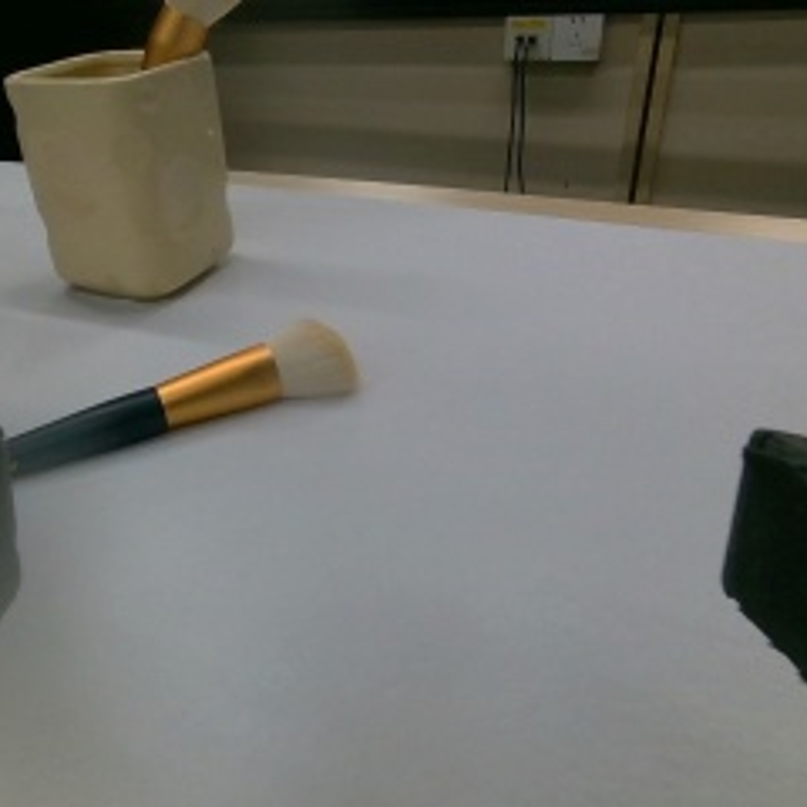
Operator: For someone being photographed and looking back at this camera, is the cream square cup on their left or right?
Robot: right
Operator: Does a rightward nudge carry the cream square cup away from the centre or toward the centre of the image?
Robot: toward the centre
